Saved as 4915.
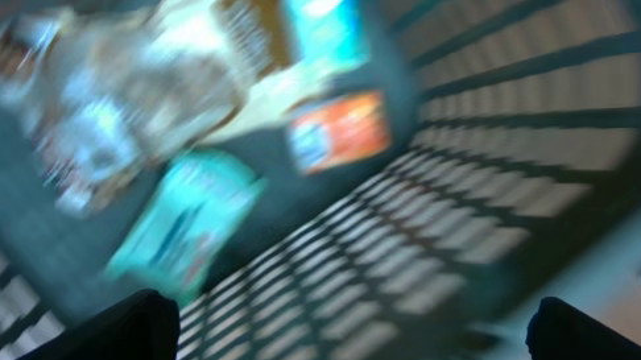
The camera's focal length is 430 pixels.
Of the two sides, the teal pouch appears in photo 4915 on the left.
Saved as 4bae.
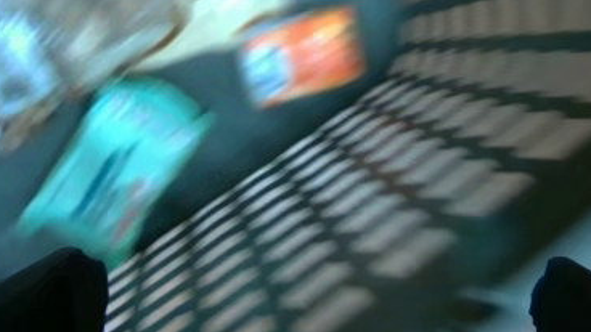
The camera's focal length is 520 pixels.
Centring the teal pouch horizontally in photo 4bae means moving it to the right.
